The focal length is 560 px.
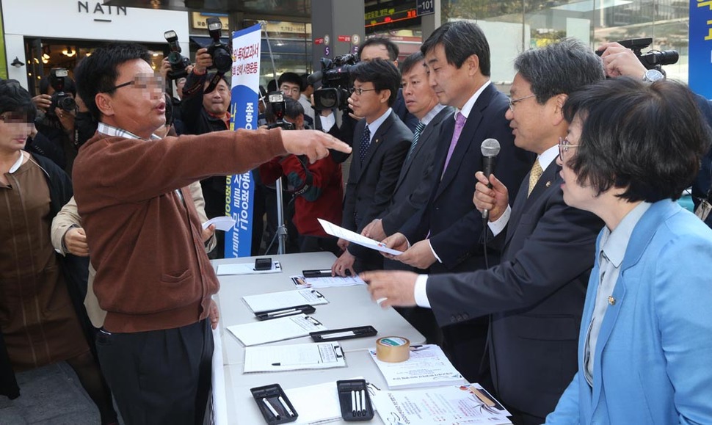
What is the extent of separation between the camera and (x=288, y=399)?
153 cm

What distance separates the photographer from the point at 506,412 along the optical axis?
1.46 meters

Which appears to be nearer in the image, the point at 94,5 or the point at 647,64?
the point at 647,64

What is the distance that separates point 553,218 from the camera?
1.53 m

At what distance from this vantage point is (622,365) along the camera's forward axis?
1076 millimetres

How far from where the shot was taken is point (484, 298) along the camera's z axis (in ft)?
5.16

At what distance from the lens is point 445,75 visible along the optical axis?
2418 mm

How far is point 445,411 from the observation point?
57.6 inches

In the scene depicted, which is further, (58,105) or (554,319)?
(58,105)

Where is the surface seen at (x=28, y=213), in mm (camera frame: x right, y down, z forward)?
(-1748, 8, 2982)

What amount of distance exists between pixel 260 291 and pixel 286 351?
2.55 feet

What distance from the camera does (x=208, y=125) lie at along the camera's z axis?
4.39 metres

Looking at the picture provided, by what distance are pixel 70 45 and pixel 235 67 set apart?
6850 millimetres

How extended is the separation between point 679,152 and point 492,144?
2.60 feet

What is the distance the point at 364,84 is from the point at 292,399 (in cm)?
212

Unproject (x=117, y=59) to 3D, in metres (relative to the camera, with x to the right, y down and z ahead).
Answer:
(-0.75, -0.48, 1.75)

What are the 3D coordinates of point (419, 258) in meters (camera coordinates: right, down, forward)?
(0.26, 0.18, 2.25)

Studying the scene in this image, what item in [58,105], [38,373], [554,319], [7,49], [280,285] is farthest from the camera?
[7,49]

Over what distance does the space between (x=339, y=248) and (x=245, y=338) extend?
1.75m

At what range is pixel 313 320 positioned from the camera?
217 centimetres

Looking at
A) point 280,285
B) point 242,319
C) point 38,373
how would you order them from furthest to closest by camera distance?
point 38,373 > point 280,285 > point 242,319

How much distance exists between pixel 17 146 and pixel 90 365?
4.03ft

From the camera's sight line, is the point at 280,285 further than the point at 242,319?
Yes
